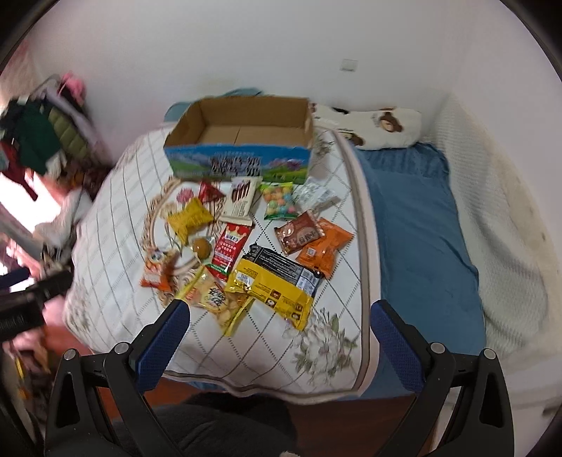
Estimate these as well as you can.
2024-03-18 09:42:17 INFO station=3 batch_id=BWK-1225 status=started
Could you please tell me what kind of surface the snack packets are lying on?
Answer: A white cloth with a floral print
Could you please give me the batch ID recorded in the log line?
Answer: BWK-1225
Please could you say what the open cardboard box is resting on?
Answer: The open box is resting on the patterned white cloth.
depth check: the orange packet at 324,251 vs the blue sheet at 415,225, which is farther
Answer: blue sheet
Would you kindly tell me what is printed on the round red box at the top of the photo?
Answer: The box is rectangular and blue outside, not round and red.
